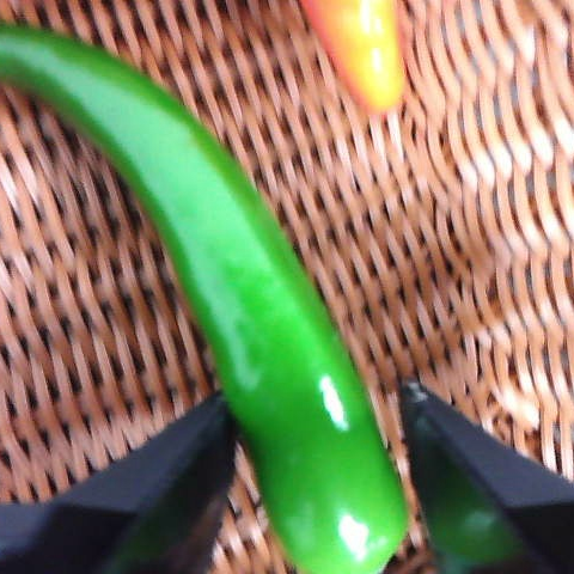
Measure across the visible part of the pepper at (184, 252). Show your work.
Physical size ≈ 15.3 cm
Endpoints: (21, 26), (397, 545)
Apparent size = √((397 - 21)² + (545 - 26)²) = 641 px
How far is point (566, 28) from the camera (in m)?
0.12
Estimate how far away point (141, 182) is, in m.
0.12
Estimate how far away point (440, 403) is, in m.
0.12
